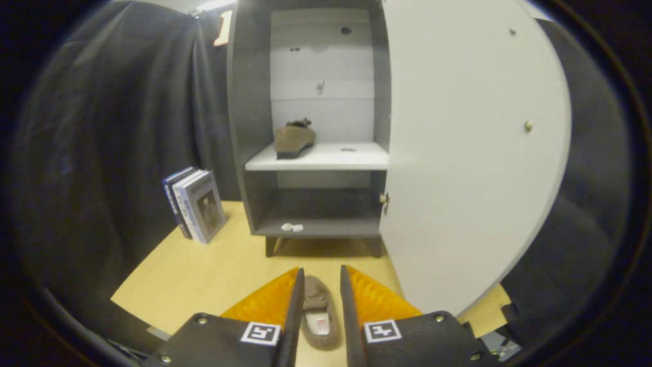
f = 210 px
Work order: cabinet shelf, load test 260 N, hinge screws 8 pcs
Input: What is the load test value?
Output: 260 N
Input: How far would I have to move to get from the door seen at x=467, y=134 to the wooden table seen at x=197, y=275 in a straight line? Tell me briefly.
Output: About 707 millimeters.
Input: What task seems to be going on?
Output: The gripper seems to be picking up a shoe to put it in the cabinet.
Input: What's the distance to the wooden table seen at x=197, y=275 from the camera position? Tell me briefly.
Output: About 475 millimeters.
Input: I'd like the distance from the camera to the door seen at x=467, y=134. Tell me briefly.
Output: That's 183 millimeters.
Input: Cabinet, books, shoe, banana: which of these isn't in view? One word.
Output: Banana
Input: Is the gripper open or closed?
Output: It's open.
